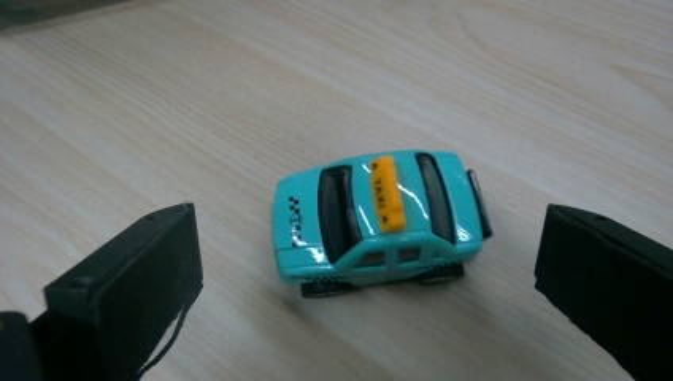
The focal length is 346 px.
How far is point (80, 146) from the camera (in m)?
0.146
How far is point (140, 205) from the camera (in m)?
0.134
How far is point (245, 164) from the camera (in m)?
0.139
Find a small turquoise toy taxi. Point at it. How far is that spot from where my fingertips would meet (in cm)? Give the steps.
Where the fingertips would meet: at (362, 217), depth ≈ 11.2 cm
Small turquoise toy taxi: at (378, 219), depth ≈ 9.2 cm
Forward = object depth - fingertip depth = 9.2 - 11.2 = -2.0 cm
Right of the fingertips ≈ 0.3 cm
Down from the fingertips ≈ -0.1 cm
Distance = √(forward² + right² + down²) = √((-2.0)² + 0.3² + (-0.1)²) = 2.0 cm
